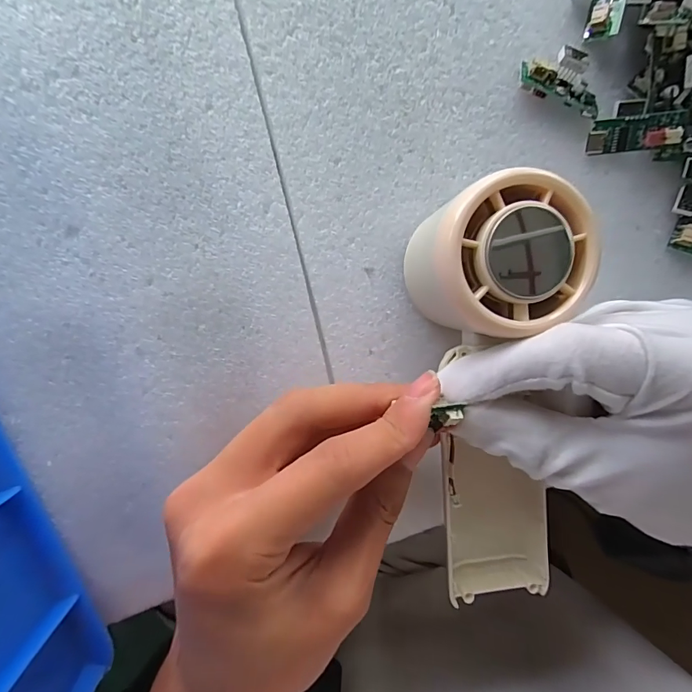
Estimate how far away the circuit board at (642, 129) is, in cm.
18.6
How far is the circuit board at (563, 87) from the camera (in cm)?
18.4
